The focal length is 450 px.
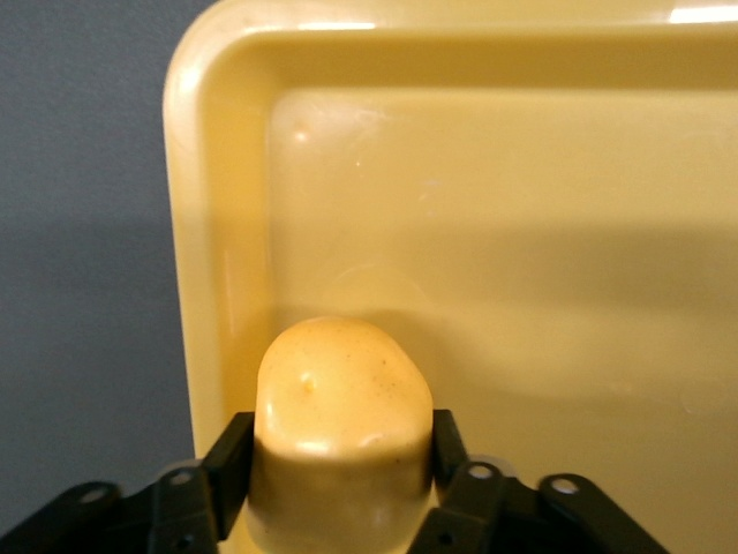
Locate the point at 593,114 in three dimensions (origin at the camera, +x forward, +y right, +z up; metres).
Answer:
(0.149, 0.074, 0.056)

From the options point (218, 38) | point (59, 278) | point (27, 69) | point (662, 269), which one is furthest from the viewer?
point (59, 278)

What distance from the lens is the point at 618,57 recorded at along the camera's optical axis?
0.136 metres

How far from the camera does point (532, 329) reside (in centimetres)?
17.0

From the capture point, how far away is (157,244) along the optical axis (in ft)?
0.628

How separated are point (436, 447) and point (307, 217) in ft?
0.312

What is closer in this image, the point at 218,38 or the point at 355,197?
the point at 218,38

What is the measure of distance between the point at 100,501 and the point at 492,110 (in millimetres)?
160

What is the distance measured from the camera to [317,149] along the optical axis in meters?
0.166

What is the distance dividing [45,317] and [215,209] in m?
0.123

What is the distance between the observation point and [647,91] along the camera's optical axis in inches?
5.69

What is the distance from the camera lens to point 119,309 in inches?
7.99

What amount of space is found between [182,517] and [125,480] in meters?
0.174

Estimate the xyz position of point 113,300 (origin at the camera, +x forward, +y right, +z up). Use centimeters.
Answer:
(20.2, -11.8, -0.9)

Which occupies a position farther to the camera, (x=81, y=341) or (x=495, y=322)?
(x=81, y=341)

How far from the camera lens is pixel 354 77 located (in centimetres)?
15.5

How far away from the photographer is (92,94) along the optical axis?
0.179 meters

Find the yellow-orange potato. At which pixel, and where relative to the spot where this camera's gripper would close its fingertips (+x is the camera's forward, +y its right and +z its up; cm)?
(340,439), offset (-3.7, 0.1, 1.7)
